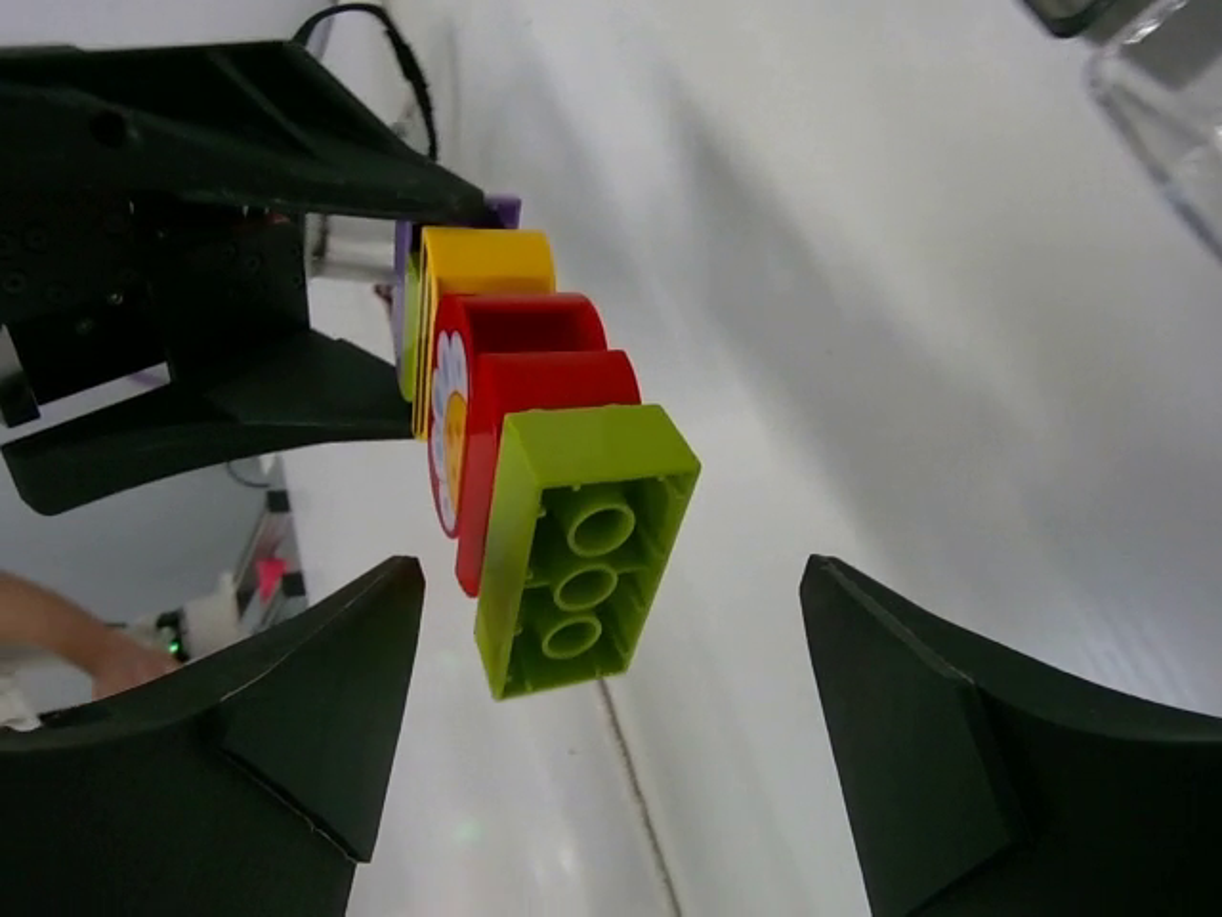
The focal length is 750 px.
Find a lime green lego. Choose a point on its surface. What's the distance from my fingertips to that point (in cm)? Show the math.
Where the fingertips would meet: pixel (610, 577), depth ≈ 14.9 cm
Lime green lego: pixel (596, 482), depth ≈ 12.6 cm
Ahead = object depth - fingertip depth = 12.6 - 14.9 = -2.3 cm
Right of the fingertips ≈ -0.2 cm
Down from the fingertips ≈ -1.9 cm
Distance = √(ahead² + right² + down²) = √((-2.3)² + (-0.2)² + (-1.9)²) = 3.0 cm
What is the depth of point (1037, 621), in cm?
23.2
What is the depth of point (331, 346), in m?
0.255
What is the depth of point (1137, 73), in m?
0.205
